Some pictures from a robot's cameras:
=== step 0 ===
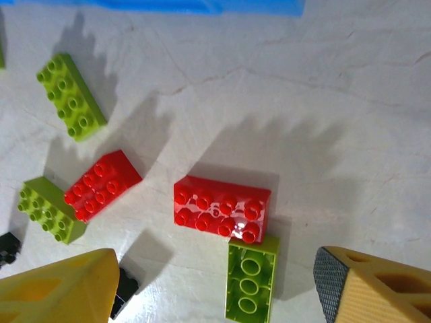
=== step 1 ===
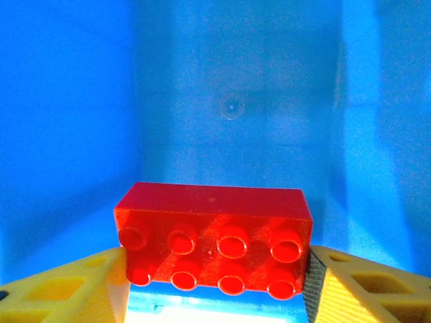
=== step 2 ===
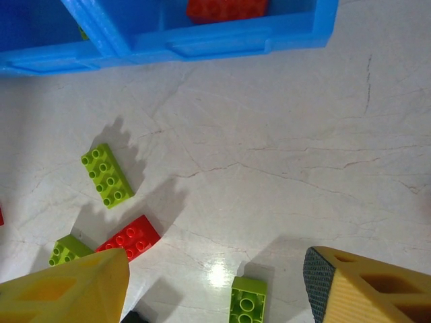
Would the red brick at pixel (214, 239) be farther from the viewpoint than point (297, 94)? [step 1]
no

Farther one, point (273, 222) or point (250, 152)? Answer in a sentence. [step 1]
I'd go with point (250, 152).

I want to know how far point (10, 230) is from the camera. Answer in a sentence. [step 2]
That's 33.3 cm.

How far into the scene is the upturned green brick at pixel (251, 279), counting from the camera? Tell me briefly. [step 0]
Around 17.4 cm.

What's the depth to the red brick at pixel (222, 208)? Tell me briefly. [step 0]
16.9 cm from the camera.

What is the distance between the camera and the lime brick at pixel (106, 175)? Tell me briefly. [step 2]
Approximately 27.2 cm.

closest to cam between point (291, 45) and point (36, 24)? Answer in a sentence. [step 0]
Point (291, 45) is closer.

